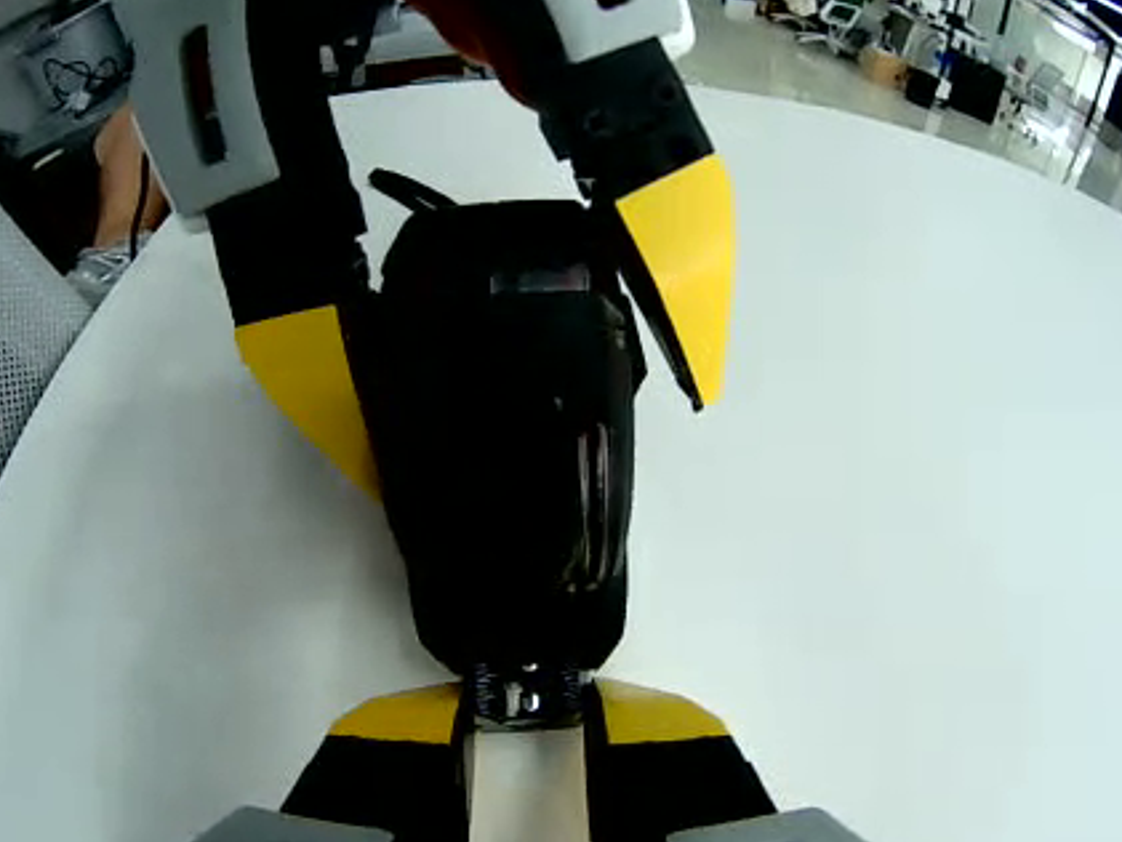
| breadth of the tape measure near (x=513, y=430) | 0.05 m. |
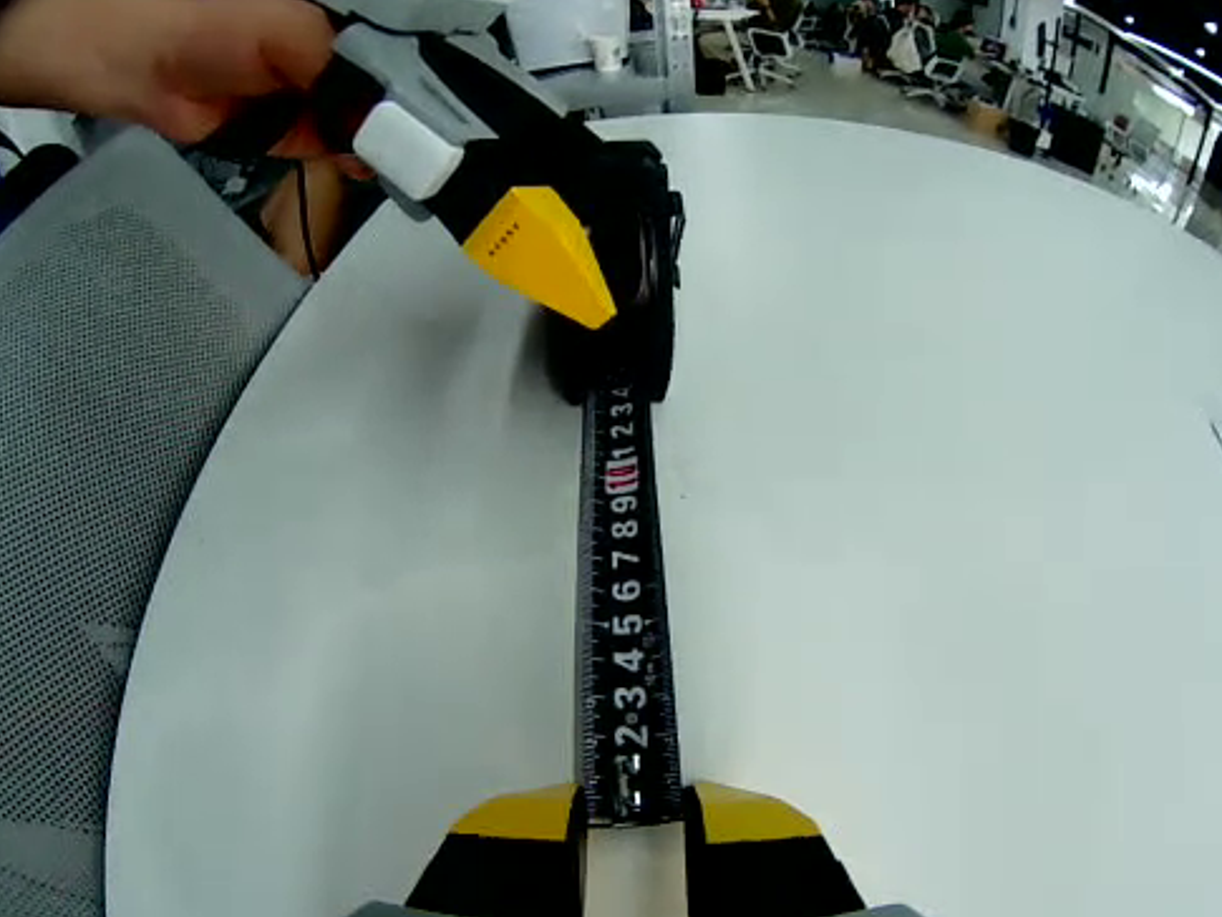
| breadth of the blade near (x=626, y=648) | 0.02 m. |
